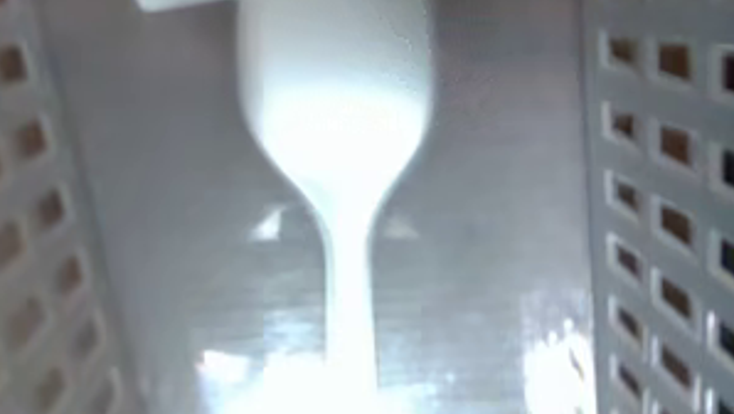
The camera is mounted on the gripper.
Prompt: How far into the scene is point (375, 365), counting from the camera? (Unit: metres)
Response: ~0.18 m

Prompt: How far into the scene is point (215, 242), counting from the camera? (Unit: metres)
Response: ~0.17 m

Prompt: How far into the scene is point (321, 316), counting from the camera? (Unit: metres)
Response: ~0.18 m

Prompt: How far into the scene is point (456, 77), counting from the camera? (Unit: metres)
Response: ~0.16 m

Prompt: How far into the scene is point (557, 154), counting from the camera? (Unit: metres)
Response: ~0.17 m

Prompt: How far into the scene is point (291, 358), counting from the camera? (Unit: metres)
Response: ~0.18 m

